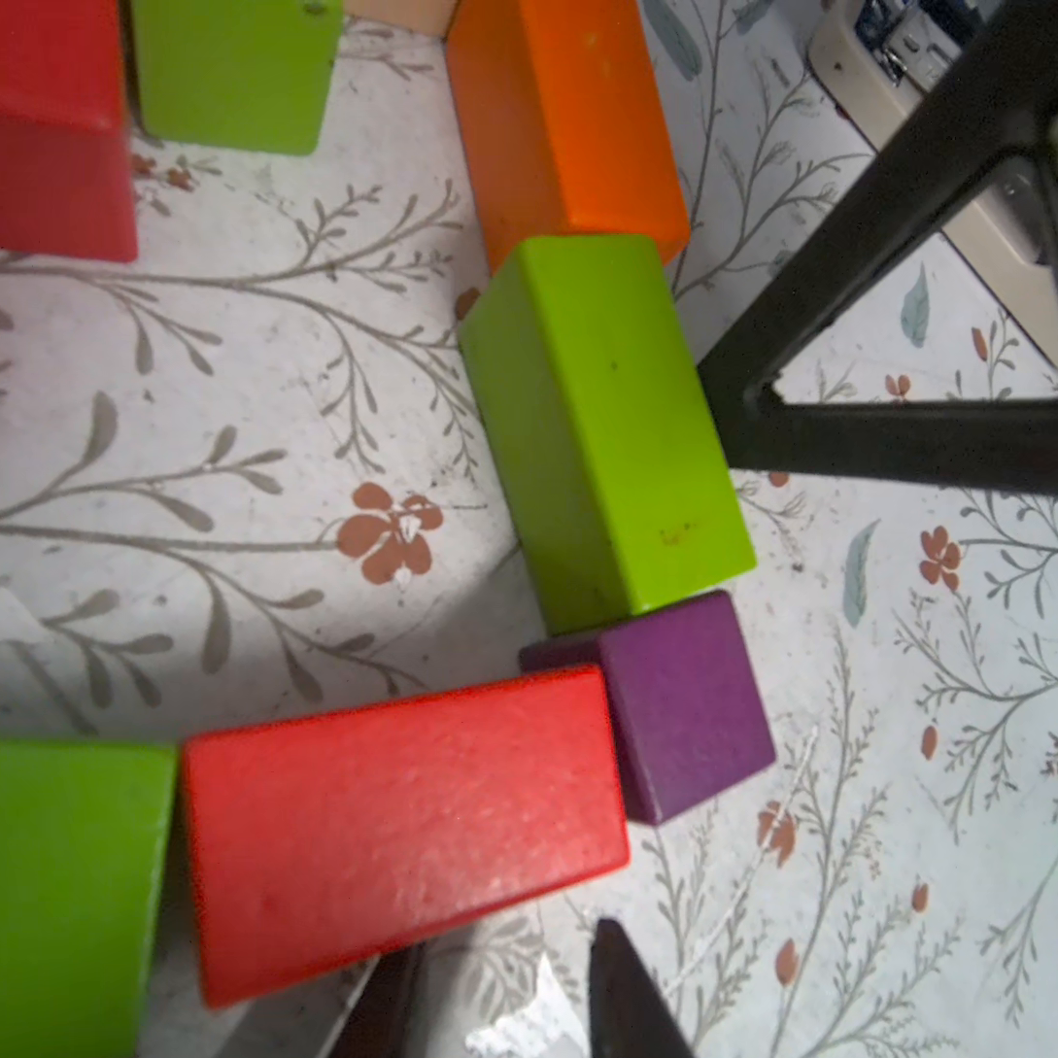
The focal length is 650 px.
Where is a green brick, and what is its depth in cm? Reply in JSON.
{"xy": [578, 358], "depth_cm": 10.7}
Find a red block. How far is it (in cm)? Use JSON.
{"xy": [378, 823], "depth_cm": 8.1}
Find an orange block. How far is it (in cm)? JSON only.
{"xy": [546, 62], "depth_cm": 11.5}
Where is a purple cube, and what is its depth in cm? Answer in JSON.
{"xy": [695, 742], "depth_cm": 10.4}
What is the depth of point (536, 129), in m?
0.116
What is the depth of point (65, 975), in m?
0.064
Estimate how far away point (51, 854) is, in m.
0.065
